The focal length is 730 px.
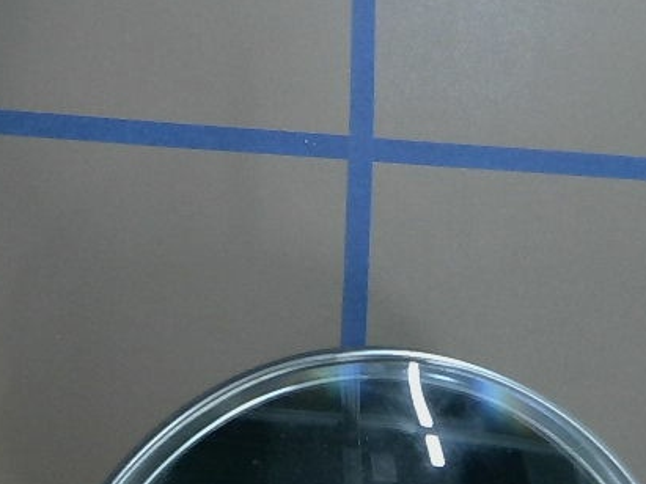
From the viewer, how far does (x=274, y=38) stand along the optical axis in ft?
0.976

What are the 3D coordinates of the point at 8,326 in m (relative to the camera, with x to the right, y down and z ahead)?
(-0.117, 0.031, 0.269)

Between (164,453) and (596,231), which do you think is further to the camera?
(596,231)

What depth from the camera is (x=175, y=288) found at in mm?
278

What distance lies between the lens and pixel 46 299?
272mm

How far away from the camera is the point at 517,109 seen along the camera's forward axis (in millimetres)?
305

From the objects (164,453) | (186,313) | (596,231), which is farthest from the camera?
(596,231)

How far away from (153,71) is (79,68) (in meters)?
0.029

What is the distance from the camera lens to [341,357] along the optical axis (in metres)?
0.233

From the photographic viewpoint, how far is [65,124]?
0.927 feet

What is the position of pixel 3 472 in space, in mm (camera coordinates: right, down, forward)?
(-116, 84, 262)

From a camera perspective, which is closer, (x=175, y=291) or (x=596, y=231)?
(x=175, y=291)

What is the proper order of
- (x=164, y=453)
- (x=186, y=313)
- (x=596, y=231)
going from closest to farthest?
(x=164, y=453)
(x=186, y=313)
(x=596, y=231)

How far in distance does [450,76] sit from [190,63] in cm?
10.6

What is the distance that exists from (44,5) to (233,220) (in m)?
0.115

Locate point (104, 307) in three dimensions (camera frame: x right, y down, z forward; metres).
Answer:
(-0.083, 0.025, 0.274)

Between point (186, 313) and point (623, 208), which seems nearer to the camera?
point (186, 313)

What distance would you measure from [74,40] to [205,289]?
11.3 centimetres

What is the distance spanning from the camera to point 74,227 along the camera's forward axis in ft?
0.911

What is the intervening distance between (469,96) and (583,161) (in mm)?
54

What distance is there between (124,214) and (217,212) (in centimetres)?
3.6

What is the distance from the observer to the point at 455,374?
235 millimetres

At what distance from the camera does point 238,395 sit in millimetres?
225
